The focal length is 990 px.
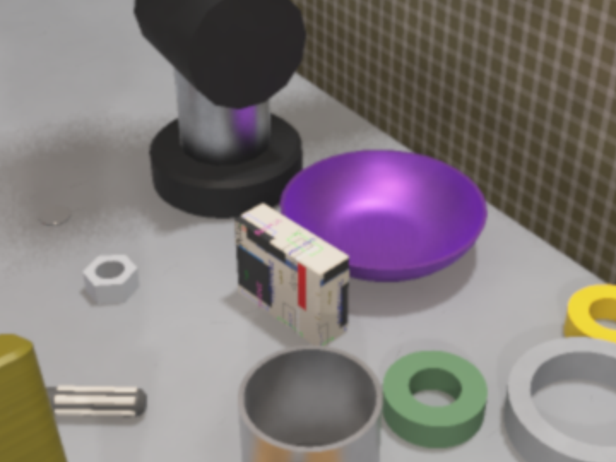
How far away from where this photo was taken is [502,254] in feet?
2.384

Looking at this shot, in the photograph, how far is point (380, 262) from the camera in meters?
0.714

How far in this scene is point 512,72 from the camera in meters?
0.811

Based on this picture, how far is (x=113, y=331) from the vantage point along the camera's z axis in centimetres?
66.4

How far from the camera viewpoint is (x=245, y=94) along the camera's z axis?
71.2 centimetres

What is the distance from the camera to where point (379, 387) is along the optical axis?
0.510 m
